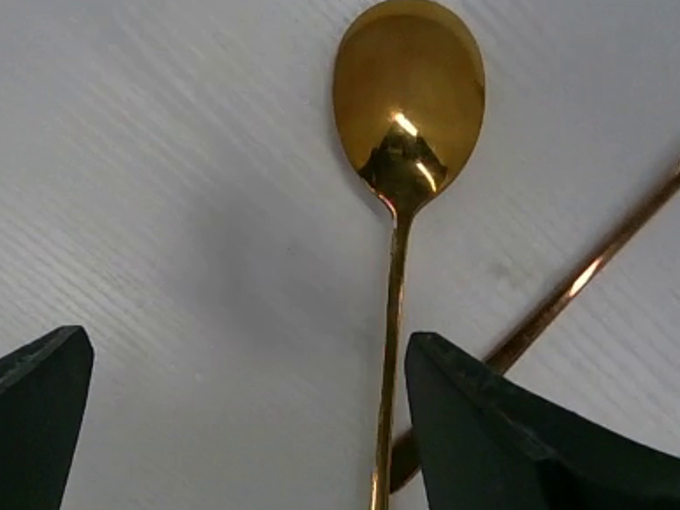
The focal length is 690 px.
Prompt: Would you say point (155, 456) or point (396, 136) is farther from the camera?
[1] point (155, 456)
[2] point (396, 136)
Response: 1

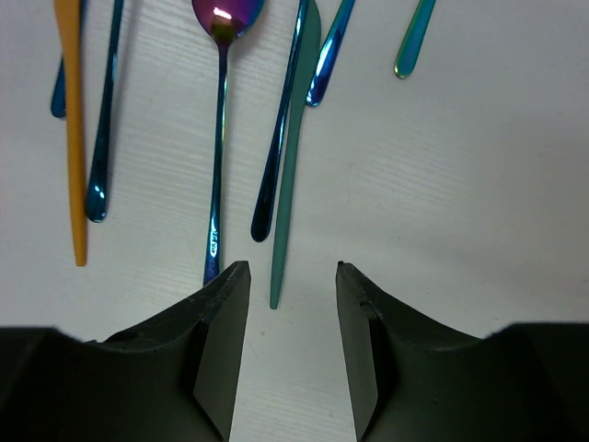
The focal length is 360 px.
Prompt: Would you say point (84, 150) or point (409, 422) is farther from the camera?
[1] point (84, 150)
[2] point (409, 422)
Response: 1

